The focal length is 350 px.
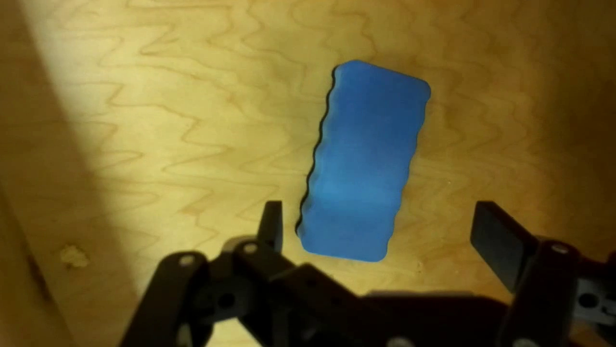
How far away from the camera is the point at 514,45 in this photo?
0.228m

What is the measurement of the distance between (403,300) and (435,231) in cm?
15.8

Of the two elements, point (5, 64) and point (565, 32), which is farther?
point (565, 32)

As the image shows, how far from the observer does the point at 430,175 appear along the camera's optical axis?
23.2 cm

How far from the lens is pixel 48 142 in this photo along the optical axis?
0.178m

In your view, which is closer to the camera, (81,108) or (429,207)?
(81,108)

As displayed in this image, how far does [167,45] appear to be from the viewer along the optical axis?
182 mm

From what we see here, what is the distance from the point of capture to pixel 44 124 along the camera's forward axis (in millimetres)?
176

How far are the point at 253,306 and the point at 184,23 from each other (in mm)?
145

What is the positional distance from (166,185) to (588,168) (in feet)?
0.960

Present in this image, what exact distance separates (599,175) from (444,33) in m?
0.168

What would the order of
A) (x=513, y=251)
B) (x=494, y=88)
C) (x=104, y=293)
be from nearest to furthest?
(x=513, y=251) < (x=104, y=293) < (x=494, y=88)

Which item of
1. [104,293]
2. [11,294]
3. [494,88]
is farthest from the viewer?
[494,88]

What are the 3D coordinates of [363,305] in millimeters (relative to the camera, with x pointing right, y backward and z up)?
(12, -82, -30)

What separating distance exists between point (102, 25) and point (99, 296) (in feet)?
0.473

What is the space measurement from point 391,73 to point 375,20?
3.9cm

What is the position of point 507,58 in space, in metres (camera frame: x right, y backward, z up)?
(0.128, -0.229, 0.075)

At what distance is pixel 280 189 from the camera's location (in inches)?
8.28

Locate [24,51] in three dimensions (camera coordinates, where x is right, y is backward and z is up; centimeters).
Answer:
(-13.6, -16.8, 5.9)

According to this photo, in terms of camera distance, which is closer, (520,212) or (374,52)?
(374,52)

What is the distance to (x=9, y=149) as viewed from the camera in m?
0.174

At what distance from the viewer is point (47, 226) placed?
0.184m

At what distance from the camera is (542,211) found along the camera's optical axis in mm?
259
